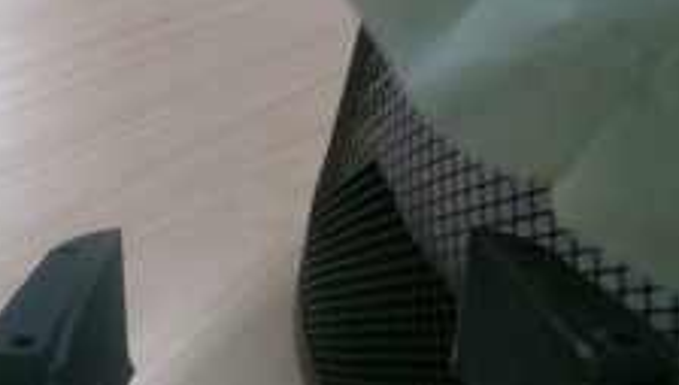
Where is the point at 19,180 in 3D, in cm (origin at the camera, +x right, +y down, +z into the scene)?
(-11.6, -0.5, 22.5)

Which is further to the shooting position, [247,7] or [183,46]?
[247,7]

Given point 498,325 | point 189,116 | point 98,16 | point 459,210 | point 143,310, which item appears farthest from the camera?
point 98,16

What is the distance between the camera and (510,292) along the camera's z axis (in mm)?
88

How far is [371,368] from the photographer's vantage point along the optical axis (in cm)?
17.3

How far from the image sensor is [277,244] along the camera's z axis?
24.1cm

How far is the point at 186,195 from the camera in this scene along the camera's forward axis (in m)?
0.245

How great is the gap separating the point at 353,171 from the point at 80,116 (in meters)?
0.144

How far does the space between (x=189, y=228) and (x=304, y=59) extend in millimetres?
139

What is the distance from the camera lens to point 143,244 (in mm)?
222

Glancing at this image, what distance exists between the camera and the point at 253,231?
0.241 meters

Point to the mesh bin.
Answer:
[407,328]

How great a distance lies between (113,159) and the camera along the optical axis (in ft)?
0.810

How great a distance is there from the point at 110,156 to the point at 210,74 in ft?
0.253

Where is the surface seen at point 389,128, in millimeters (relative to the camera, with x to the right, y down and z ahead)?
(11, -14, 156)

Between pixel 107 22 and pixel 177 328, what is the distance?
0.596 ft

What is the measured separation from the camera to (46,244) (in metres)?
0.209

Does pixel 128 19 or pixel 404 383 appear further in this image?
pixel 128 19
